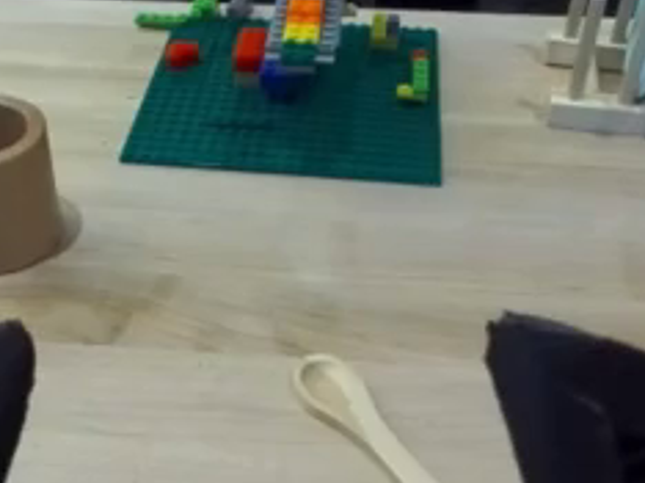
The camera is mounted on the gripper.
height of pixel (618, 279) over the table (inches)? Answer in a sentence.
Measured up from the table, pixel (618, 279) is at 0.0 in.
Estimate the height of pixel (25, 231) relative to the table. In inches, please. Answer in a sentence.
Relative to the table, the height of pixel (25, 231) is 0.8 in.
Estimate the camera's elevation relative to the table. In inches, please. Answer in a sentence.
The lens's height over the table is 11.3 in.
